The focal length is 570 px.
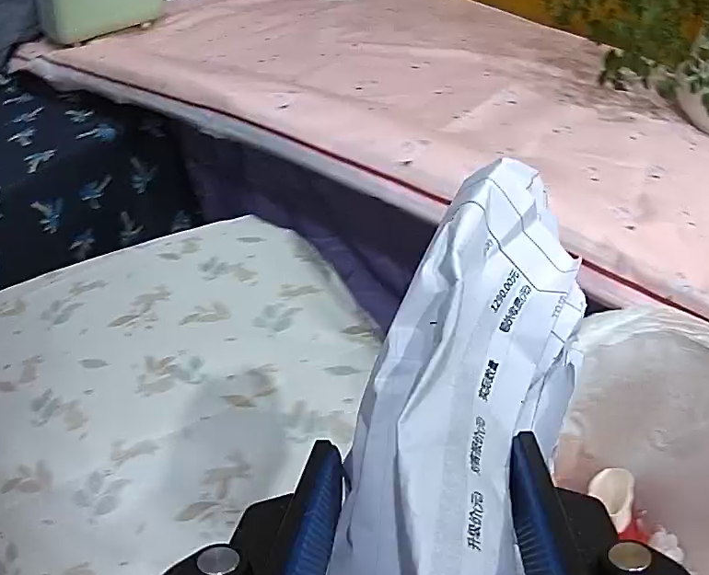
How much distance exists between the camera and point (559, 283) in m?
0.136

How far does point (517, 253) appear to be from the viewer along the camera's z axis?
132 mm

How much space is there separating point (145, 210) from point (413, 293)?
0.743 metres

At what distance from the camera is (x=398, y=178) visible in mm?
473

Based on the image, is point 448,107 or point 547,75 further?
point 547,75

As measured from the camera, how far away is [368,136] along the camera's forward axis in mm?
497

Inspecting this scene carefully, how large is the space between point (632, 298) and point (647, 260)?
0.104 ft

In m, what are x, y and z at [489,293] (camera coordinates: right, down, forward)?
(0.030, 0.001, 0.125)

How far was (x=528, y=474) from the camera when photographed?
9.8cm

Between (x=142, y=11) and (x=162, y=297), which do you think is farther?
(x=142, y=11)

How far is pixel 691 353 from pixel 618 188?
183mm

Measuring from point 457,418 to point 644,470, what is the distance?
0.441m

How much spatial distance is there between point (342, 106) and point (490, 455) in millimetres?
480

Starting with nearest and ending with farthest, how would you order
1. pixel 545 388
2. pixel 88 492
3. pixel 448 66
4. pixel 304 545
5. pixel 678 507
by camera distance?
pixel 304 545
pixel 545 388
pixel 88 492
pixel 678 507
pixel 448 66

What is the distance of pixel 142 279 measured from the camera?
1.332 ft

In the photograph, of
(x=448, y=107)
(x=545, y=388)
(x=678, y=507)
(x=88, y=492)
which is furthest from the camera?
(x=448, y=107)

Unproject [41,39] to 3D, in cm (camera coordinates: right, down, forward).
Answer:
(-54.5, -42.1, 79.5)

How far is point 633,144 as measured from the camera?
567 mm

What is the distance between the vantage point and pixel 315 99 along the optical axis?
21.48 inches

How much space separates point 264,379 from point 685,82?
2.088 ft

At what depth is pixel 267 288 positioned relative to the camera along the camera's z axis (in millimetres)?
406

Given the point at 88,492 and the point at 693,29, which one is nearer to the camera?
the point at 88,492

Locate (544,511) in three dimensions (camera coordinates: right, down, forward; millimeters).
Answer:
(32, 38, 87)
